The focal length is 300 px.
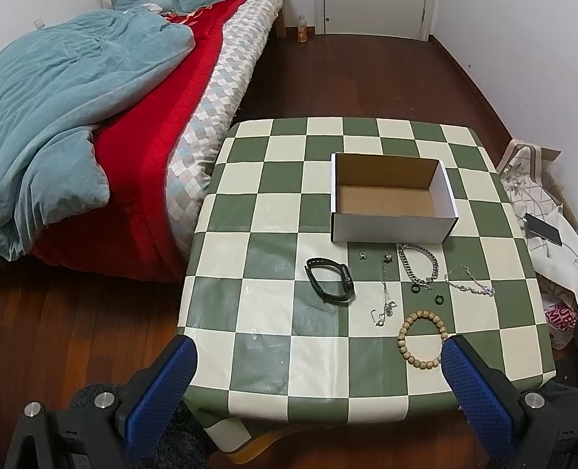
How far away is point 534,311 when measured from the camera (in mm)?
332

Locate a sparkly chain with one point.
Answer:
(468, 282)

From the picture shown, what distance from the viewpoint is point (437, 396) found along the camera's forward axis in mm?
297

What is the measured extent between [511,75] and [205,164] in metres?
1.399

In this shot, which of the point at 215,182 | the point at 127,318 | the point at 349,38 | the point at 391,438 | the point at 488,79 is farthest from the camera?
the point at 349,38

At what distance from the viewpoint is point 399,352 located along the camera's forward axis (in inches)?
13.28

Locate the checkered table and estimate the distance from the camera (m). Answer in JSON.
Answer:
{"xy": [266, 357], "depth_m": 0.353}

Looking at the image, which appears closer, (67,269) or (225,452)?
(225,452)

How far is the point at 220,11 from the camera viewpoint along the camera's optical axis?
1.149 m

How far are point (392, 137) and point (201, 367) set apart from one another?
0.532 meters

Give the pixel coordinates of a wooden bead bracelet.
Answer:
[421,340]

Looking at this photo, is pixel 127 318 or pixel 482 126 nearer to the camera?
pixel 127 318

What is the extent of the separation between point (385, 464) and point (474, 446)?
0.261 m

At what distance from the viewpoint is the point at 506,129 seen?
110.4 centimetres

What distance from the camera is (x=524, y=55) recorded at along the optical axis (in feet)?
2.684

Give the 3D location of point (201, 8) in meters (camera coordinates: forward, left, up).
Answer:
(1.319, 0.542, 1.324)

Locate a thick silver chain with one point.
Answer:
(420,262)

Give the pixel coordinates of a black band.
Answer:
[329, 279]

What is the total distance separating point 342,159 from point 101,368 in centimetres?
95.3

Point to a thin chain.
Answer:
[388, 302]

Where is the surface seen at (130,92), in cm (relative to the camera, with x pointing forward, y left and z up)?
(61.7, 40.7, 35.9)

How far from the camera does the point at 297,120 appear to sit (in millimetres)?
610

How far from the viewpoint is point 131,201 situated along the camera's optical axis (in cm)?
53.0
